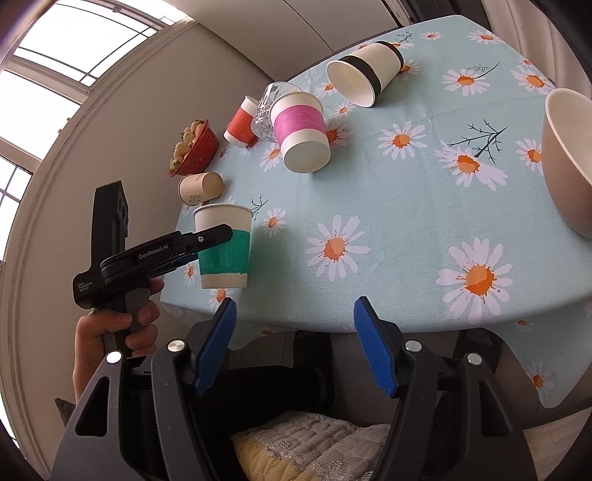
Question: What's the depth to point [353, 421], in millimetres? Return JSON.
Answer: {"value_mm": 471}

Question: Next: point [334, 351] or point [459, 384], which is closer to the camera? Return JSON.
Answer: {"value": "point [459, 384]"}

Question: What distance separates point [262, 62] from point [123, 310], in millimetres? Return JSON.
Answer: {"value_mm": 1742}

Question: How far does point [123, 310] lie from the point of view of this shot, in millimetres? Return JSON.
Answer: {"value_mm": 158}

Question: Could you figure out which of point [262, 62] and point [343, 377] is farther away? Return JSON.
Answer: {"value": "point [262, 62]"}

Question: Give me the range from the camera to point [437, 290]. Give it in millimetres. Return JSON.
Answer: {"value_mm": 140}

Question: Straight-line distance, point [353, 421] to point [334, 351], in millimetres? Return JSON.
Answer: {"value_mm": 227}

